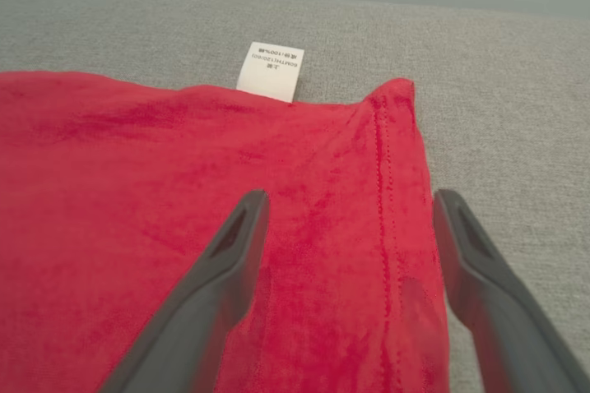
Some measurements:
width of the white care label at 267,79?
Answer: 2.5 centimeters
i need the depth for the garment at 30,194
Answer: 13.7 centimeters
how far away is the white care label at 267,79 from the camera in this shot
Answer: 18.1 centimeters
